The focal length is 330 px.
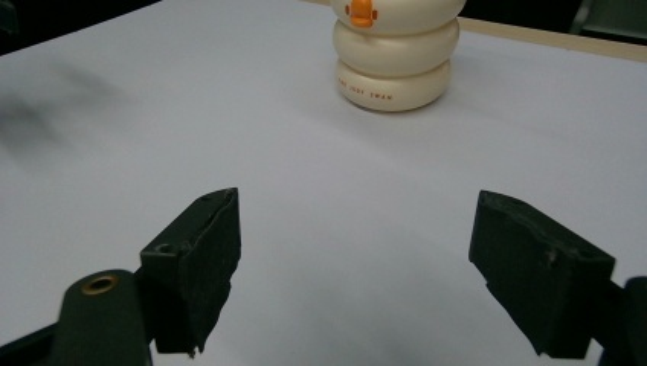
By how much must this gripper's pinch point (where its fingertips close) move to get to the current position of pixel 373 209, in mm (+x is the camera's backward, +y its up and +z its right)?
(-99, -10, 23)

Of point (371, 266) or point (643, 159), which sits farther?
point (643, 159)

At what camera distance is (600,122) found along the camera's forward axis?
0.818ft

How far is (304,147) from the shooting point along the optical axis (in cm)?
26.1

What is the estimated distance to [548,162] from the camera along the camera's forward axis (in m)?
0.225

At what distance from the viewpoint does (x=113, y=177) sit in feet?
0.847

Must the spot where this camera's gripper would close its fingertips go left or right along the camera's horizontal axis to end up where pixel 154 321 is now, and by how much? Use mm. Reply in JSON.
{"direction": "left", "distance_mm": 44}

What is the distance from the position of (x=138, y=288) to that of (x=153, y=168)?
8.79 inches

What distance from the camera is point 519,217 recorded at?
3.14 inches

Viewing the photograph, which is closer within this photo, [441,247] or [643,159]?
[441,247]

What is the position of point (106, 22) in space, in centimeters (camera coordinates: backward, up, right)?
(-52.0, 25.5, -34.3)

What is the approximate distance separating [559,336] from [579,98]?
0.925 feet

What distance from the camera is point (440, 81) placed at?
0.268 metres

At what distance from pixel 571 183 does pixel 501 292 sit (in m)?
0.171

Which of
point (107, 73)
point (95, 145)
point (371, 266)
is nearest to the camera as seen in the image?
point (371, 266)

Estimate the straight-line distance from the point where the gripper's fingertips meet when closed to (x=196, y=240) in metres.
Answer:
0.056

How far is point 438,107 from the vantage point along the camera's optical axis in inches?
11.13

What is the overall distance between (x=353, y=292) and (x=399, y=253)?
0.035 metres

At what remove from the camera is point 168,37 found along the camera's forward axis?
45.3 centimetres

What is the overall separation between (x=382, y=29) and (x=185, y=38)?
0.322 metres

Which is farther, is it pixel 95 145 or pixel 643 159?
pixel 95 145

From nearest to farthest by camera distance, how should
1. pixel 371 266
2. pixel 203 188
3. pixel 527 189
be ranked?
1. pixel 371 266
2. pixel 527 189
3. pixel 203 188

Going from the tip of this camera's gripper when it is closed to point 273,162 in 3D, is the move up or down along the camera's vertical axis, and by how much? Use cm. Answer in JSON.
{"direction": "up", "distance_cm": 2.2}

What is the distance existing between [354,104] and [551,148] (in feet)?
0.508

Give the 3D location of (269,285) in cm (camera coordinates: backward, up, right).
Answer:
(-18.2, -5.7, -3.0)

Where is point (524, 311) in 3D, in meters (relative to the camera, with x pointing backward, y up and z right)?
(-0.077, -0.030, 0.047)

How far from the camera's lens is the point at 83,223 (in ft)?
0.745
